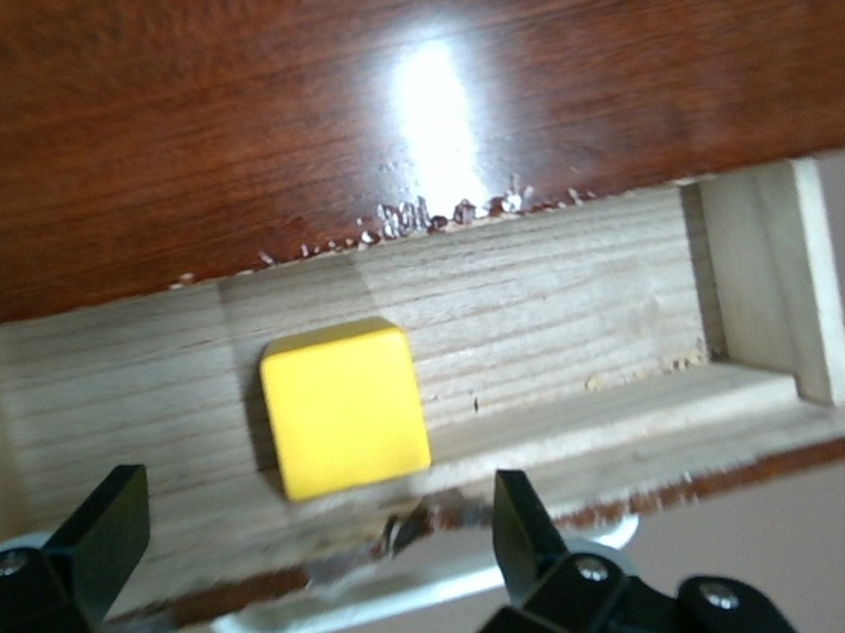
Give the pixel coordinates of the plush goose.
not in this picture

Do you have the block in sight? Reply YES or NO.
YES

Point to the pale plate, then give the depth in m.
not in this picture

